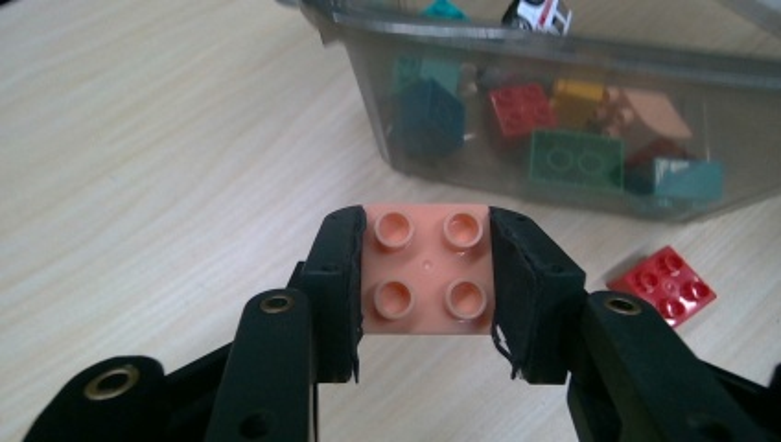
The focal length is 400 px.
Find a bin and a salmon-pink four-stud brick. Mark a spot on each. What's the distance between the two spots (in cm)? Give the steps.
Bin: pixel (570, 56), depth ~ 11.0 cm
Salmon-pink four-stud brick: pixel (426, 271), depth ~ 9.8 cm
Gap in the image plane ~ 7.1 cm
Depth gap = 11.0 - 9.8 = 1.2 cm
Distance = sqrt(gap in the image plane**2 + depth gap**2) = sqrt(7.1**2 + 1.2**2) = 7.2 cm
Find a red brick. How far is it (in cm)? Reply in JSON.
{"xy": [664, 282], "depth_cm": 19.4}
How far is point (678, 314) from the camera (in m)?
0.188
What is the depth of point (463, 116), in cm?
16.2
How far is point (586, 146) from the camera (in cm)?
16.3
